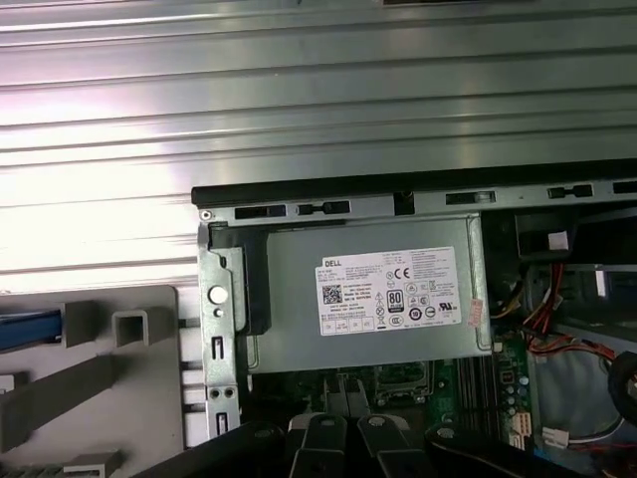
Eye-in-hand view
Tell me how far into the scene the spot at pixel x=403, y=18 sits, measured from the camera. Report lengths in centimeters. Return JSON. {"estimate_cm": 38.9}
how far away is the spot at pixel x=56, y=390 from the camera in this shot
Report lengths in centimeters. Return JSON. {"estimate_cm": 28.1}
How far away does the spot at pixel x=413, y=401 sit from the point where this was shot (centimeters)? Return JSON. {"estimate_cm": 34.8}
What is the distance between the camera and the spot at pixel x=323, y=285 (centimeters)? Return JSON. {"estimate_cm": 21.5}
What's the distance to the spot at pixel x=29, y=269 from the camera position (centimeters)? Return JSON. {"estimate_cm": 37.4}
